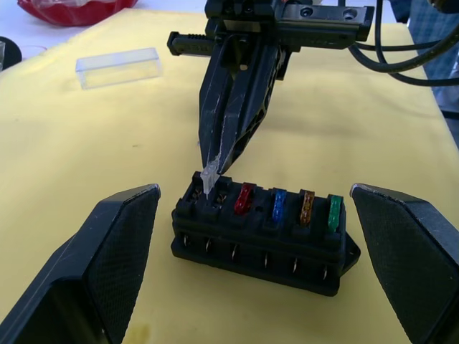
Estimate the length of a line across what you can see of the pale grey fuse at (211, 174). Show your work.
Physical size ≈ 1.0 cm
Opposite edges: (203, 169), (218, 178)
Size in the image = sqrt((218 - 203)^2 + (178 - 169)^2) = 17 px
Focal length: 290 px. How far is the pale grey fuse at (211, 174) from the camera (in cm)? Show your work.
Depth = focal length * physical size / size in the image = 290 * 1.0 / 17 = 17.1 cm
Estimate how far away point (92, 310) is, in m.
0.06
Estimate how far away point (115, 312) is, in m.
0.07
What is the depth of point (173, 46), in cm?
20.4
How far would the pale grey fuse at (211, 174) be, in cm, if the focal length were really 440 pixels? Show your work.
Depth = focal length * physical size / size in the image = 440 * 1.0 / 17 = 25.9 cm
